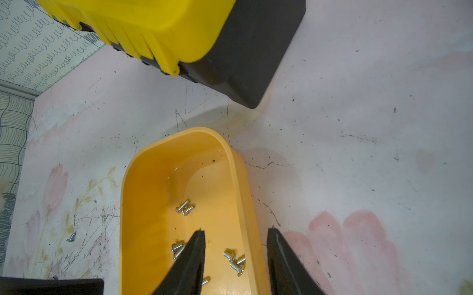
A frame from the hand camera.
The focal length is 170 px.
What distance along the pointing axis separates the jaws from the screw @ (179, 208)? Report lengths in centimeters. 11.3 centimeters.
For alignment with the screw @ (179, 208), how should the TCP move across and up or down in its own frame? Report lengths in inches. 3.1 inches to the left / 3.8 inches down.
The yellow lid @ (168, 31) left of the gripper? Yes.
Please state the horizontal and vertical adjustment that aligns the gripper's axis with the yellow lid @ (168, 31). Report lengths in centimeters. 3.5 centimeters to the left / 9.9 centimeters up.
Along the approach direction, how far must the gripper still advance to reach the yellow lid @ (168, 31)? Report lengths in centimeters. 3.9 centimeters.
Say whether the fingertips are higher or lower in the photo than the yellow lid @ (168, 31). Lower.
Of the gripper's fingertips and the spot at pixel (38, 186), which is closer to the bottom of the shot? The gripper's fingertips.
